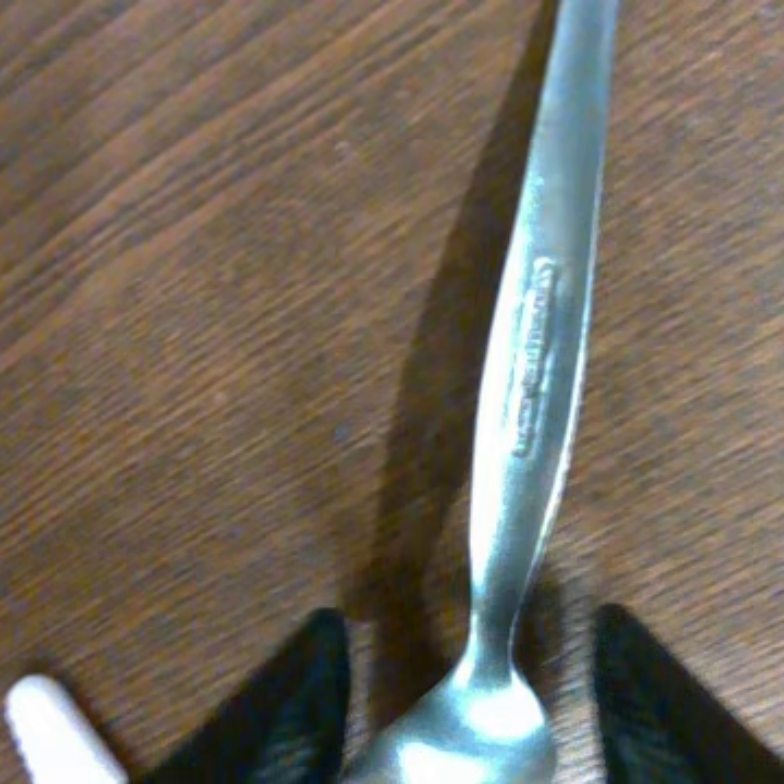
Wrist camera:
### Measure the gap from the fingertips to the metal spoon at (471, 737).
Around 12 millimeters to the metal spoon at (471, 737).

